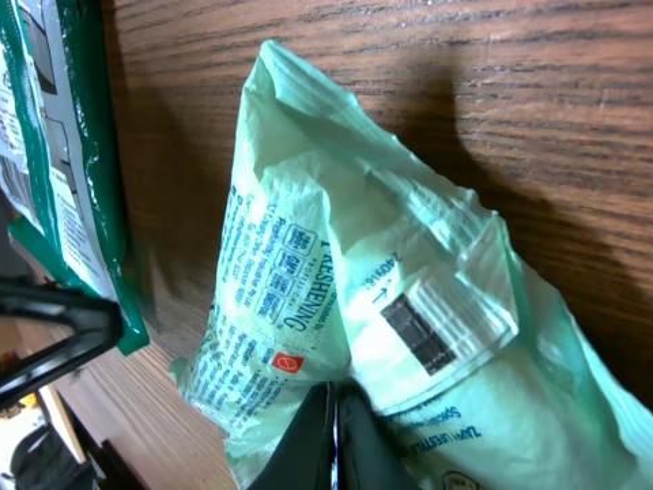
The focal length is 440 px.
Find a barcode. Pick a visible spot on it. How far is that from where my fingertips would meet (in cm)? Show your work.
Where the fingertips would meet: at (336, 406), depth ≈ 9.5 cm
Barcode: at (415, 332), depth ≈ 5.9 cm
Ahead = object depth − fingertip depth = 5.9 − 9.5 = -3.6 cm
Right of the fingertips ≈ 1.1 cm
Down from the fingertips ≈ -2.3 cm
Total distance = √(ahead² + right² + down²) = √((-3.6)² + 1.1² + (-2.3)²) = 4.4 cm
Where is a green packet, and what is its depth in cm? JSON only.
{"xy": [29, 42], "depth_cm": 14.8}
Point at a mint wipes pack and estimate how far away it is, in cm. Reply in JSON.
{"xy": [378, 291], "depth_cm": 6.1}
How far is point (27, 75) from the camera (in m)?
0.167
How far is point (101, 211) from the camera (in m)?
0.165
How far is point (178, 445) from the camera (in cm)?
25.6
